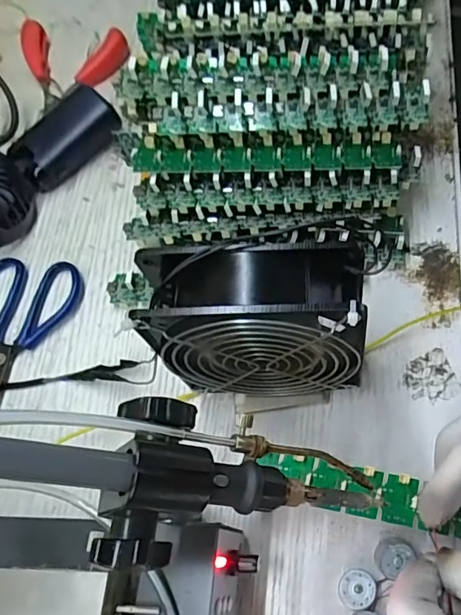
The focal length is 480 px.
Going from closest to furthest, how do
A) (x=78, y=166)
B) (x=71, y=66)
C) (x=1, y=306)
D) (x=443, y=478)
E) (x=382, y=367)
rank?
(x=443, y=478) → (x=382, y=367) → (x=1, y=306) → (x=78, y=166) → (x=71, y=66)

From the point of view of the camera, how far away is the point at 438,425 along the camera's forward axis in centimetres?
30.5

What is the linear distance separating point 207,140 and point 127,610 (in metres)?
0.317

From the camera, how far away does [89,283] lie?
42.9cm

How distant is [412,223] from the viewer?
388mm

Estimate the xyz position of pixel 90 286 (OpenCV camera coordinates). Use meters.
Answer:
(-0.103, -0.008, 0.427)

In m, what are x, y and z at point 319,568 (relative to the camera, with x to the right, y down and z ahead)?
(0.057, 0.170, 0.279)

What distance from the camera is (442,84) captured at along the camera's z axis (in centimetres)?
45.6

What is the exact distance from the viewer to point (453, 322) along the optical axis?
340 mm

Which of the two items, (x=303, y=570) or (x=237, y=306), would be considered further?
(x=303, y=570)

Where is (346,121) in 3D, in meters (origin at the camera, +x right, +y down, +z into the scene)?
(0.089, -0.128, 0.365)

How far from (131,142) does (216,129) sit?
7.0 cm

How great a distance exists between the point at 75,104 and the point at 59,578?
390 mm

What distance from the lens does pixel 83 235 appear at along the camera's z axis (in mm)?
456

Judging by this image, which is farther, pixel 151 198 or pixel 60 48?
pixel 60 48

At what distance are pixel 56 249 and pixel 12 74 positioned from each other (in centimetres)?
20.9

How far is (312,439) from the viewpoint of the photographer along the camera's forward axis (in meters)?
0.320

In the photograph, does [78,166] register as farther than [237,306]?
Yes

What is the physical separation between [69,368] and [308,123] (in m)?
0.254

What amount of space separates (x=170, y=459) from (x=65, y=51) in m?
0.499

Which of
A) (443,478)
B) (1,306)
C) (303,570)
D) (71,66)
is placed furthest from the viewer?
(71,66)

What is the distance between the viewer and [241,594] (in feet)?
0.938

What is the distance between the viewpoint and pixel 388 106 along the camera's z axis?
1.181 feet
